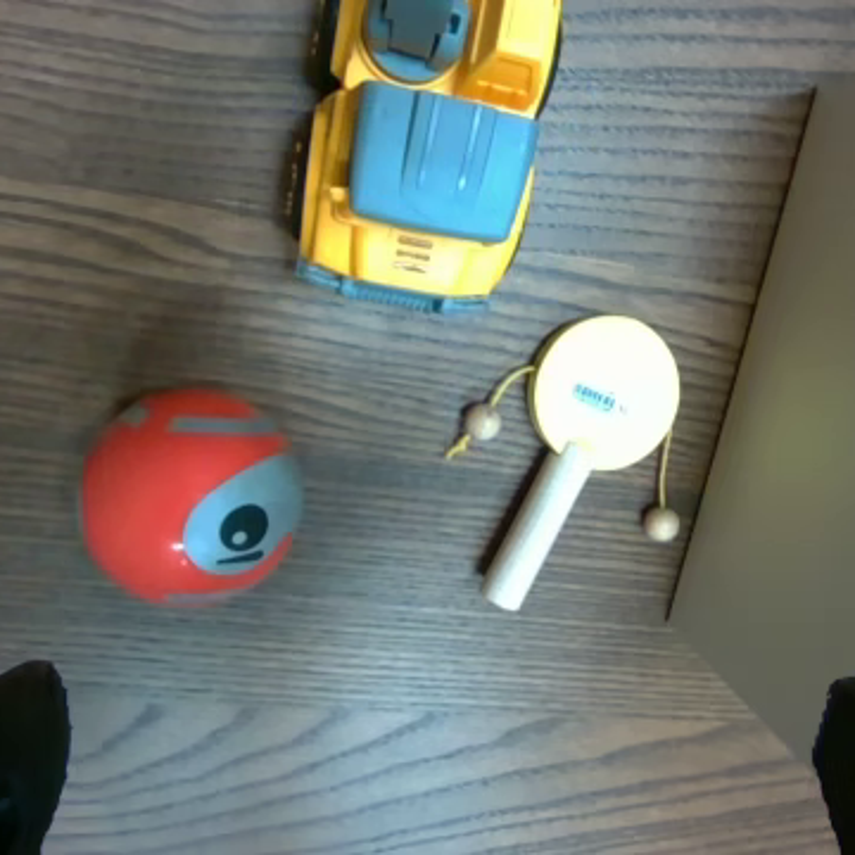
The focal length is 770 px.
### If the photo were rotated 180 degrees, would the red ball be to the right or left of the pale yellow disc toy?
right

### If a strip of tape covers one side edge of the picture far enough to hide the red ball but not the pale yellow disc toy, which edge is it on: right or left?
left

